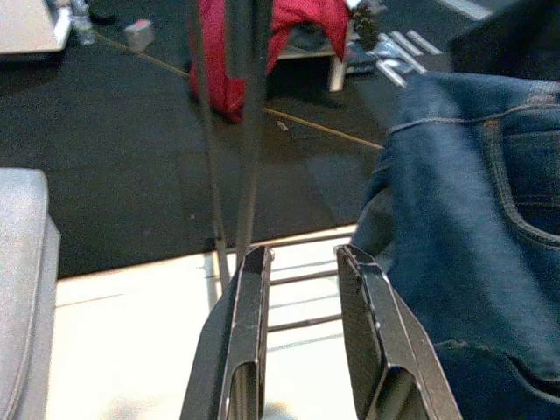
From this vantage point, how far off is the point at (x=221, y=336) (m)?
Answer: 0.071 metres
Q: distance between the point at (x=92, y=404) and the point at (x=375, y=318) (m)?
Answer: 0.861 metres
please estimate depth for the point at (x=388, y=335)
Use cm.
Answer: 7.1 centimetres
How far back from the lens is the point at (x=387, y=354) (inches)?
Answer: 2.7 inches
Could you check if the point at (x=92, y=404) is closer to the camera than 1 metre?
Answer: yes
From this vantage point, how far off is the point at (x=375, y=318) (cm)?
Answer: 7.5 centimetres
